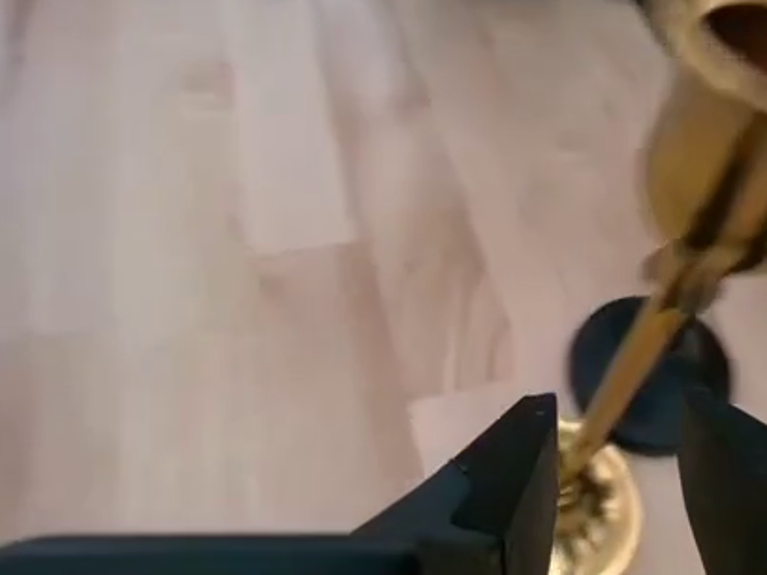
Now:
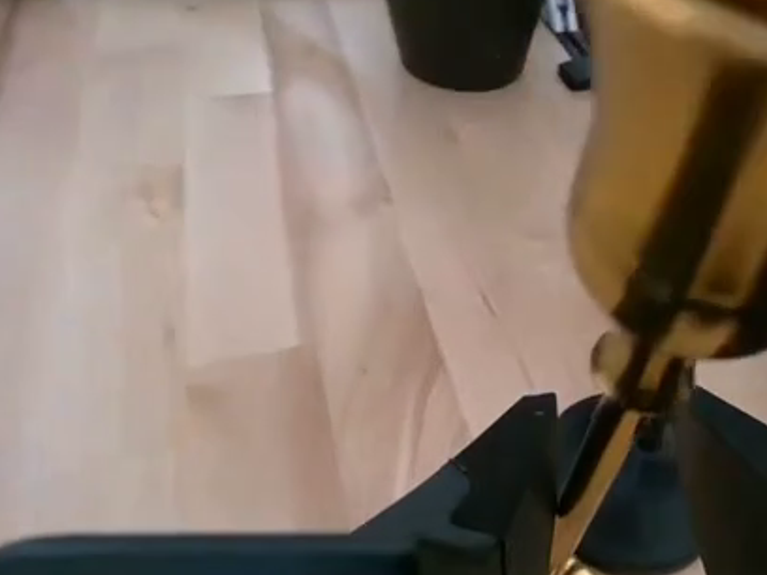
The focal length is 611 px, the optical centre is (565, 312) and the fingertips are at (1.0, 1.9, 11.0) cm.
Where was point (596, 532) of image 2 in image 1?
[627, 414]
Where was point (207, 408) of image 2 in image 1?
[274, 297]
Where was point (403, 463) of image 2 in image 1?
[451, 355]
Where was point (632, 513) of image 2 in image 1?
[655, 402]
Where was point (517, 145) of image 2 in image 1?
[551, 50]
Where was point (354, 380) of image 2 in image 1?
[403, 276]
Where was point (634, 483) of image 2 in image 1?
[657, 377]
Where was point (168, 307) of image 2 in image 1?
[230, 199]
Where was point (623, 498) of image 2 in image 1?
[653, 384]
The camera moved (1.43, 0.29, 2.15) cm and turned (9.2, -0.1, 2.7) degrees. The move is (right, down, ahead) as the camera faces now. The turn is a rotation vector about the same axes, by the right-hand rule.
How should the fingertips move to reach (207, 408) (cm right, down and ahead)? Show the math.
Match in image 1: (274, 297)
Lens distortion: small
Without the rotation = (274, 297) rotated by (-9.2, 0.1, -2.7) degrees = (274, 409)
Shift in x = 274 - 207 = 67 px
Pixels from centre = 274 - 565 = -291 px
Depth = (focal length · move right - pixels from centre · move ahead) / shift = (611 · 1.43 - (-291) · 2.15) / 67 = (873.73 - (-625.65)) / 67 = 1499.38 / 67 = 22.4 cm
Right of the camera = (x - centre x) · depth / focal length = (207 - 565) · 22.4 / 611 = -13.1 cm
Down from the camera = (y - centre y) · depth / focal length = (408 - 312) · 22.4 / 611 = 3.5 cm
From the fingertips = (right, down, depth) - fingertips = (-13.1, 3.5, 22.4) - (1.0, 1.9, 11.0) = (-14.1, 1.6, 11.4) cm
Between the fingers? no
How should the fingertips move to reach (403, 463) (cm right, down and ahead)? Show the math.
Match in image 1: (451, 355)
Lens distortion: small
Without the rotation = (451, 355) rotated by (-9.2, 0.1, -2.7) degrees = (454, 461)
Shift in x = 454 - 403 = 51 px
Pixels from centre = 454 - 565 = -111 px
Depth = (focal length · move right - pixels from centre · move ahead) / shift = (611 · 1.43 - (-111) · 2.15) / 51 = (873.73 - (-238.65)) / 51 = 1112.38 / 51 = 21.8 cm
Right of the camera = (x - centre x) · depth / focal length = (403 - 565) · 21.8 / 611 = -5.8 cm
Down from the camera = (y - centre y) · depth / focal length = (463 - 312) · 21.8 / 611 = 5.4 cm
From the fingertips = (right, down, depth) - fingertips = (-5.8, 5.4, 21.8) - (1.0, 1.9, 11.0) = (-6.8, 3.5, 10.8) cm
Between the fingers? no
